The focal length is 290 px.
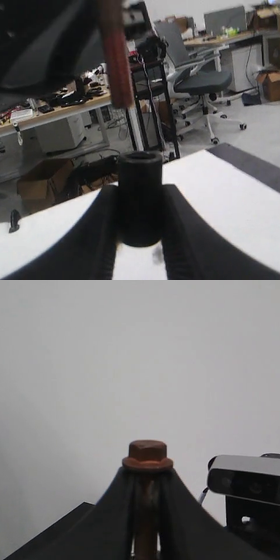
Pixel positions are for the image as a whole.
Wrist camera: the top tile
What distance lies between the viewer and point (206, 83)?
95.77 inches

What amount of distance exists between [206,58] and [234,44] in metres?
0.762

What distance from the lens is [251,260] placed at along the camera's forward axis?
0.070 m

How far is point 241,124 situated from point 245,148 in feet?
1.446

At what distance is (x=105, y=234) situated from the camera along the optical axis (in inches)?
3.32

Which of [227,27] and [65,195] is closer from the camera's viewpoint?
[65,195]

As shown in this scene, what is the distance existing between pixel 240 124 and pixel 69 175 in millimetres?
1620

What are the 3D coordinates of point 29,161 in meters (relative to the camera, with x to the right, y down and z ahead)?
(-1.174, 0.225, 3.059)

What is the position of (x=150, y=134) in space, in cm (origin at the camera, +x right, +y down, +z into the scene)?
(9.2, -5.1, 258.2)

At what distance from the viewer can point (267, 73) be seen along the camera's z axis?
3.148 meters

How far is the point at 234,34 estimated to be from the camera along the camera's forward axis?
3309 mm

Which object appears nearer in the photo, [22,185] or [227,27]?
[22,185]

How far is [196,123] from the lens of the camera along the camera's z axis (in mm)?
2895

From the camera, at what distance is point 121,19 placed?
9.7 cm

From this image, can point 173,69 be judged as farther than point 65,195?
Yes

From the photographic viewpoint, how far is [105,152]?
2.812m

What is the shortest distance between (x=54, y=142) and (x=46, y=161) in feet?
2.415

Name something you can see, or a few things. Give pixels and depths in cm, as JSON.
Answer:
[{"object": "black sleeve", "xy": [139, 198], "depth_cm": 10.7}]
